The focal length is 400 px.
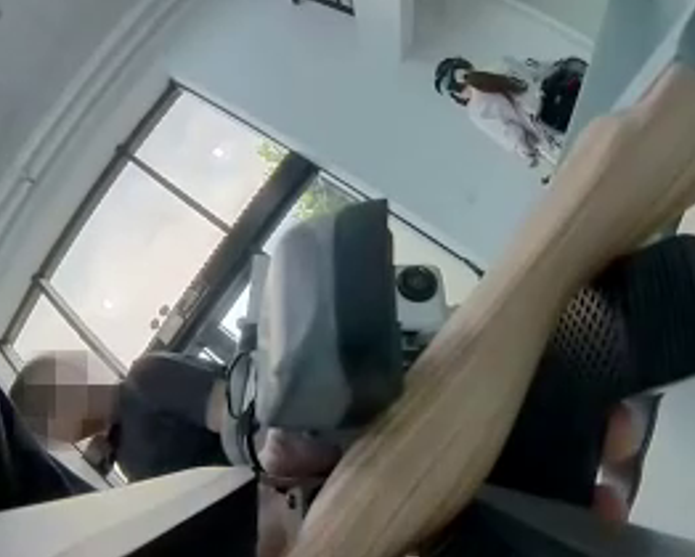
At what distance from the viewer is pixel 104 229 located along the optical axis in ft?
11.498

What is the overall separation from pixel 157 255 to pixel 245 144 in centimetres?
127.6

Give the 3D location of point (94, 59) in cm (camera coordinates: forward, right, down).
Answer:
(307.0, -233.9, -203.8)

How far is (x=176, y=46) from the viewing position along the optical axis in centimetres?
350.1

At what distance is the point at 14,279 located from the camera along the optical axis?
11.120 ft

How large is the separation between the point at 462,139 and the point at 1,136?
416.1cm

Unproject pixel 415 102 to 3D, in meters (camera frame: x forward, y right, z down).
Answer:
(3.066, 0.549, -1.426)

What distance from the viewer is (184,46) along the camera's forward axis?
3485 mm

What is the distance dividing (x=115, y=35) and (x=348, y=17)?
2174mm

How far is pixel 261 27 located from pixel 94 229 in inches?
99.48

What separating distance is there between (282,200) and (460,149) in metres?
1.500

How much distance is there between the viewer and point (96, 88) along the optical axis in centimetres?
316.9

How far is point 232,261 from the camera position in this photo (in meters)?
3.285

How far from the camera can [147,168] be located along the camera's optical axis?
3524 mm

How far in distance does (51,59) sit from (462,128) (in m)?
3.748

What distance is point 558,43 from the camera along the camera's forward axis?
2934 millimetres

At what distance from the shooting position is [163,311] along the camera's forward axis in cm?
332.1

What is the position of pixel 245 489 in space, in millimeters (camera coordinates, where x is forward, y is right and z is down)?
(82, -23, 47)
